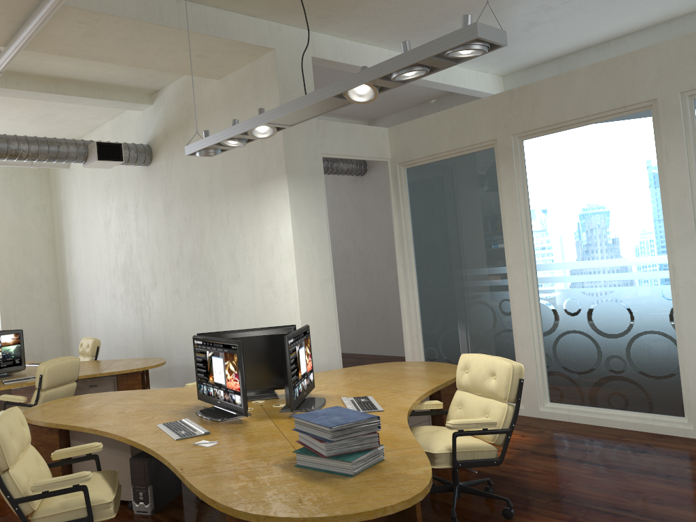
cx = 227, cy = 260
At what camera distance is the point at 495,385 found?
13.2 ft

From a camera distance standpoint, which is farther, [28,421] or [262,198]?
[262,198]

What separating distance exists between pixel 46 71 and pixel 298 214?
3611 millimetres

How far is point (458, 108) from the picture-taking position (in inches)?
266

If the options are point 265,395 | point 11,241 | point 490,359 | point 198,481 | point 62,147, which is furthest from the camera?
point 11,241

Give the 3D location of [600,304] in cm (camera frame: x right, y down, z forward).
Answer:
(357, 42, 576)

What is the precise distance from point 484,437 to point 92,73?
610cm

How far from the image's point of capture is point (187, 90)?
7.92m

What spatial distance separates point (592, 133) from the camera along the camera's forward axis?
5.74 meters

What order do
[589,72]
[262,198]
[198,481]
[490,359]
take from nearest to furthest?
[198,481]
[490,359]
[589,72]
[262,198]

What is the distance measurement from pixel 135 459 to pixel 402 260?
4.35 m

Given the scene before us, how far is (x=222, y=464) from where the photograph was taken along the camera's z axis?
125 inches

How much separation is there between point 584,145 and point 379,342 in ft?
20.7

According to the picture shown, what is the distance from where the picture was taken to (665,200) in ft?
17.2

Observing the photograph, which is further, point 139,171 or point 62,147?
point 139,171

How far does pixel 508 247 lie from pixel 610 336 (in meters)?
1.28

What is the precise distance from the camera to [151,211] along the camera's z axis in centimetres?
885

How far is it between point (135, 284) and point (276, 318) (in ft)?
10.9

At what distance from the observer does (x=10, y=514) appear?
477 cm

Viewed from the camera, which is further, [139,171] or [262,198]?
[139,171]

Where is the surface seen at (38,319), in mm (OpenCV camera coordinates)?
(-3676, 1129, 11713)

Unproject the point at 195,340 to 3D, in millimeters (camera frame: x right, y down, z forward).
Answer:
(-250, 614, 4676)

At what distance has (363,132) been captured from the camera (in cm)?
726
